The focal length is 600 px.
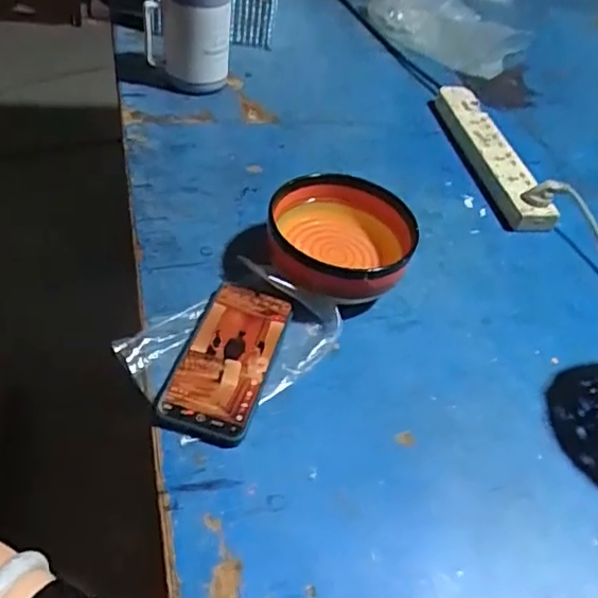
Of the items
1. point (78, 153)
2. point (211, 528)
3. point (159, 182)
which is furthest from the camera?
point (78, 153)

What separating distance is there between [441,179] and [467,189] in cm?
3.6

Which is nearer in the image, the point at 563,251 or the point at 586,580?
the point at 586,580

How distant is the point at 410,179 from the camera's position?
0.783m

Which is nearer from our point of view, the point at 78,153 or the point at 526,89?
the point at 526,89

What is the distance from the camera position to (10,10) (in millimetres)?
2467

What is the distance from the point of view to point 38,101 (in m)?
2.011

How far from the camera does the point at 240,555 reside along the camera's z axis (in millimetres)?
423

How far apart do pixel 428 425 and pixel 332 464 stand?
98 mm

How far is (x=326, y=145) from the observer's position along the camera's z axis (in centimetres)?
80.4

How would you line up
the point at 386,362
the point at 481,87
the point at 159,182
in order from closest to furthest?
the point at 386,362
the point at 159,182
the point at 481,87

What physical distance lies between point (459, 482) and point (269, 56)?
2.553ft

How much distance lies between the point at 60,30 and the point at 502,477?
2532 mm

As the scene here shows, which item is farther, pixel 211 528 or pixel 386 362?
pixel 386 362

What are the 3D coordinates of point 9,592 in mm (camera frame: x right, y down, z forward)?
(-153, 155, 314)

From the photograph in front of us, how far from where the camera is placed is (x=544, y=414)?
55.2cm

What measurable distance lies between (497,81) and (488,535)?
81.3 centimetres

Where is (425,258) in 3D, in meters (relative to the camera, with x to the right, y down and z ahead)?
(0.143, -0.046, 0.672)

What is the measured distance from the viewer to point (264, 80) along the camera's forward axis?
958mm

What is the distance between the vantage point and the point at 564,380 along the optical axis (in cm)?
57.9

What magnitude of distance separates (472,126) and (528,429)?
477 mm

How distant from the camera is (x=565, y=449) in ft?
1.738

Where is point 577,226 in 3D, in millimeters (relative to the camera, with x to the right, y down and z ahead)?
(345, -90, 740)
